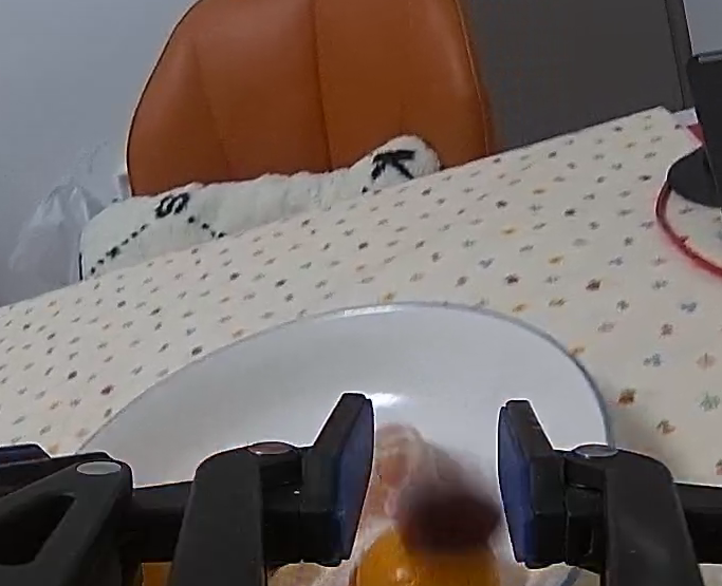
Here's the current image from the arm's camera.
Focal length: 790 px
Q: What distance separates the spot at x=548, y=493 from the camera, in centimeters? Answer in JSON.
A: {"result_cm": 9.9}
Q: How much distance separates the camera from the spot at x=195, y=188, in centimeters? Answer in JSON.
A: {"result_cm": 86.4}
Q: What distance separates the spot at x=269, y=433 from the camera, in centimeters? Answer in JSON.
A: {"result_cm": 32.1}
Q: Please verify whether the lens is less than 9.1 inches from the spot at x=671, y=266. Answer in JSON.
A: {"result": false}
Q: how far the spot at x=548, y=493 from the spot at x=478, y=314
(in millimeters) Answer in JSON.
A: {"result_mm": 200}
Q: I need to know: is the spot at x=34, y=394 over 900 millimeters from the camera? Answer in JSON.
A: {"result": false}
